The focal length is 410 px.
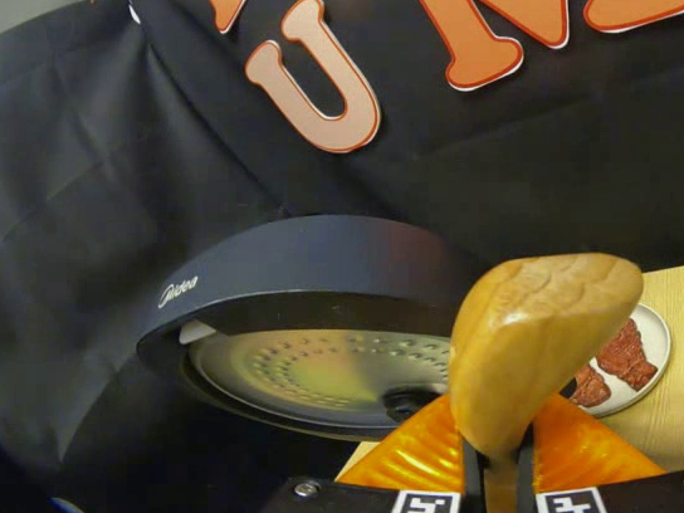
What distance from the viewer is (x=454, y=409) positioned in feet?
0.330

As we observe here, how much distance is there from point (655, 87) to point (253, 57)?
662 millimetres

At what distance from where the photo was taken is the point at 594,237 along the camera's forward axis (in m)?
0.510

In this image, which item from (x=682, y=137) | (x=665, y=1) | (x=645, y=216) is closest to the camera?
(x=665, y=1)

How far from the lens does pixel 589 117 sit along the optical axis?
393 millimetres

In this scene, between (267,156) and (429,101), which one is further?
(267,156)

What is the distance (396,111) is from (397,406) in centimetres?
47.6

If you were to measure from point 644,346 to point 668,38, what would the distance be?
411mm

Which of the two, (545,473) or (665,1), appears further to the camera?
(665,1)

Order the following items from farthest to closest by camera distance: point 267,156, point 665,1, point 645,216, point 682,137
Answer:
point 267,156, point 645,216, point 682,137, point 665,1

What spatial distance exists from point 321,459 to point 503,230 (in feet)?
3.172

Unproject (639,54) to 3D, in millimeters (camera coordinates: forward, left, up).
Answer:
(297, -308, 251)

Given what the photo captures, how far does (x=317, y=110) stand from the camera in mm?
650

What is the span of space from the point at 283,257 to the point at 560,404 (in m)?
0.105

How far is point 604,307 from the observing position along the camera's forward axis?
0.070 metres

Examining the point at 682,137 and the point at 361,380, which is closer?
the point at 361,380

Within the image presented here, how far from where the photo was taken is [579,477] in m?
0.077

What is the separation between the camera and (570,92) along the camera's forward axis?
15.16 inches

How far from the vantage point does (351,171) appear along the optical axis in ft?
2.358

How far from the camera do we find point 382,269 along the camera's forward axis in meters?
0.131

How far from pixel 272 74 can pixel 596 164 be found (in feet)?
1.865

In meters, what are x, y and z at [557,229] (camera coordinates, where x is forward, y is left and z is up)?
(0.539, -0.319, 0.041)

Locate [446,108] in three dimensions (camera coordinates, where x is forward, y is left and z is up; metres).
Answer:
(0.509, -0.136, 0.231)
